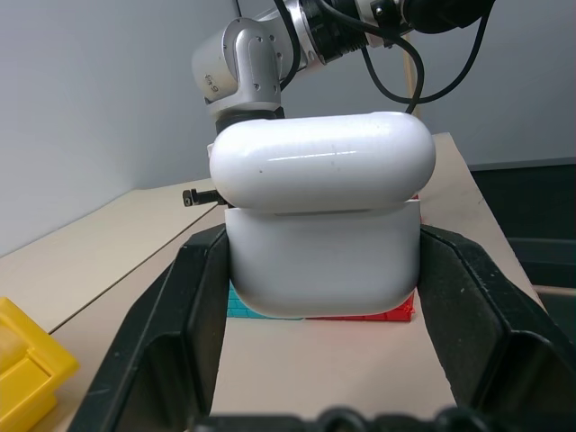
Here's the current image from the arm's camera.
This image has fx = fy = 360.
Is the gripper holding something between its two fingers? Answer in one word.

Yes

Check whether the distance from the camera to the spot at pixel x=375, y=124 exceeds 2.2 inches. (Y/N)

Y

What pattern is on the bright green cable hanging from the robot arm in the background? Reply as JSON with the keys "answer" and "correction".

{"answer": null, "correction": "The cable on the robot arm is black, not bright green, and it looks plain."}

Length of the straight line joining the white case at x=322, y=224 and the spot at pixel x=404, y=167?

0.9 inches

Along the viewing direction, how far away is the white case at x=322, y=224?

3.3 inches

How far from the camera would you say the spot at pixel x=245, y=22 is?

10.7 inches

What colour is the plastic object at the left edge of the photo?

The plastic object at the left edge is yellow.

